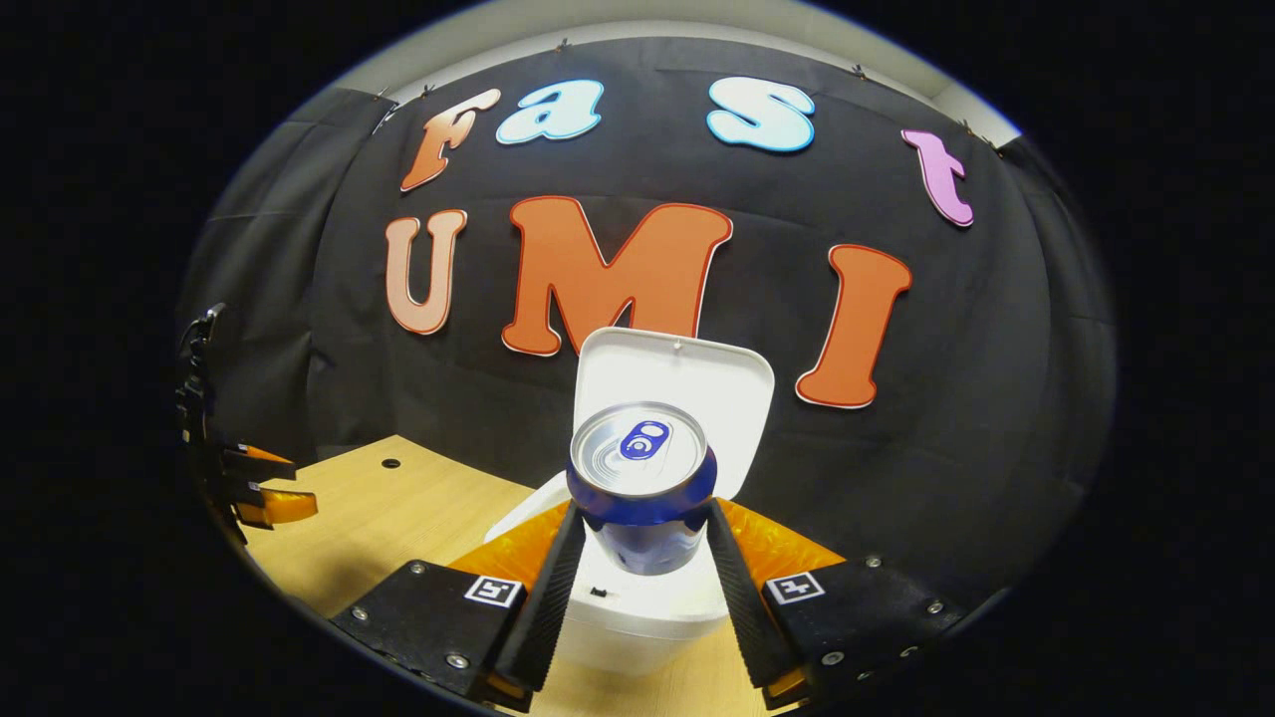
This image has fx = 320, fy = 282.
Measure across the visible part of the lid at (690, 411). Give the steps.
True size ≈ 17.3 cm
Edges: (576, 383), (762, 430)
Size in the image = √((762 - 576)² + (430 - 383)²) = 192 px
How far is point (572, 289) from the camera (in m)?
0.433
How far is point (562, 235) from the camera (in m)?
0.410
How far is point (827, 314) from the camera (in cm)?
38.1
